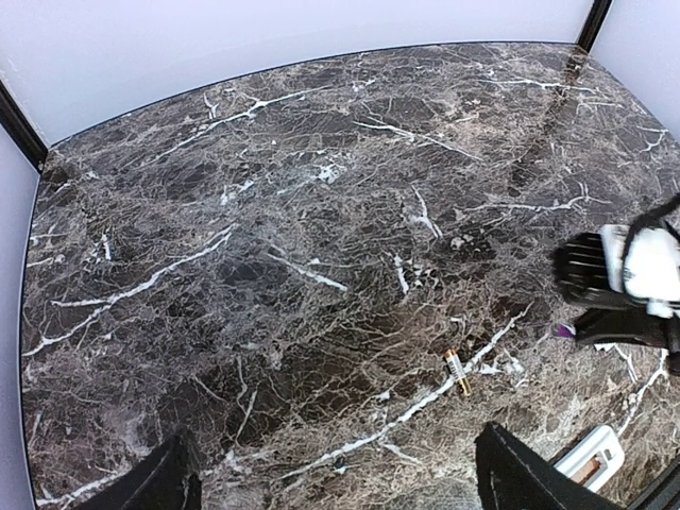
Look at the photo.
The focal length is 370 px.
The side-to-side move that centers the gripper on the small battery located at x=452, y=358 is 99 mm to the right.
Only counting the approach direction, the small battery located at x=452, y=358 is forward of the fingertip plane by 168 mm.
